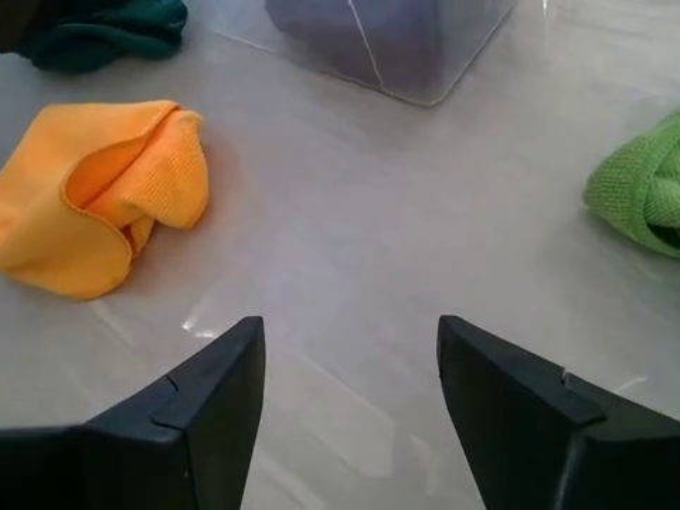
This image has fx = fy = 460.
Which one is deeper in the image, the spot at column 495, row 293 or the spot at column 194, row 156? Reply in plain English. The spot at column 194, row 156 is more distant.
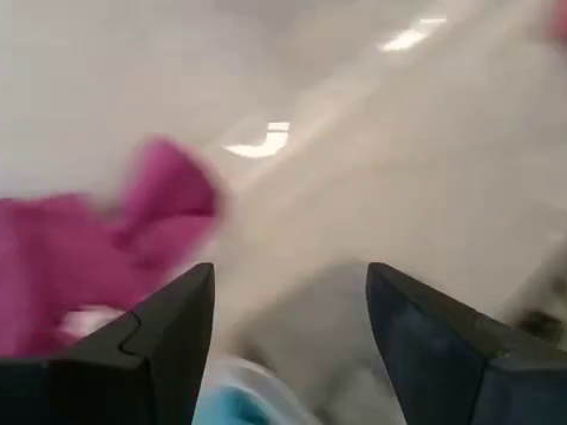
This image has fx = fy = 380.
Which one is deeper in the image, the spot at column 285, row 283 or the spot at column 529, row 390? Reply in plain English. The spot at column 285, row 283 is more distant.
